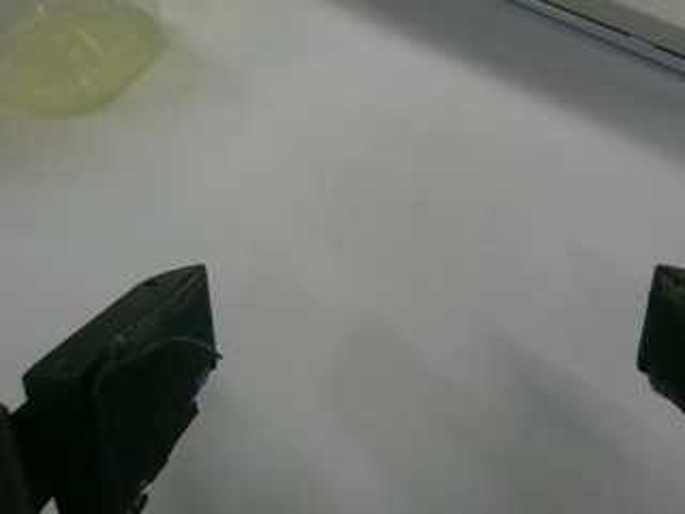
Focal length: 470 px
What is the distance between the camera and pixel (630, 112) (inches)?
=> 6.3 inches
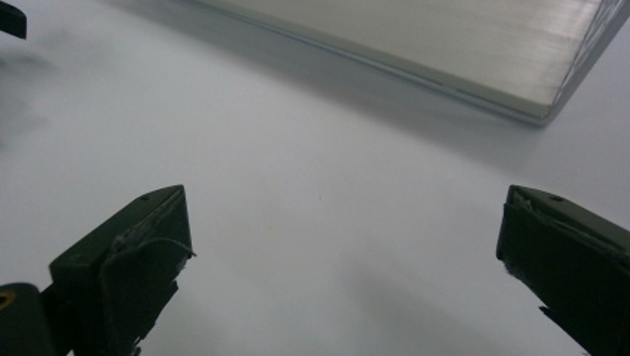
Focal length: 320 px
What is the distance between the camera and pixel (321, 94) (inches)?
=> 8.8 inches
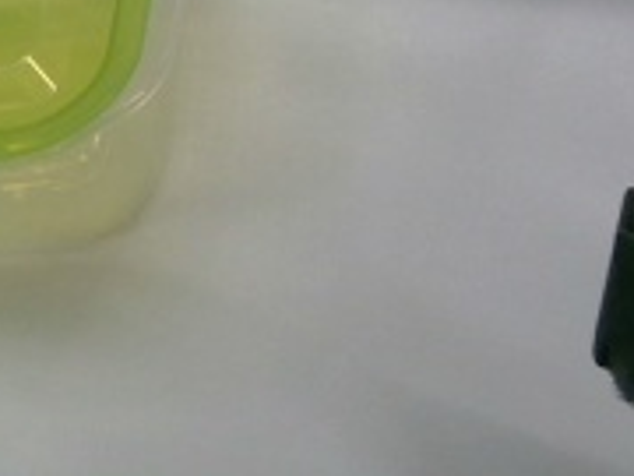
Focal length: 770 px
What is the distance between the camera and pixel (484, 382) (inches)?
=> 5.8 inches
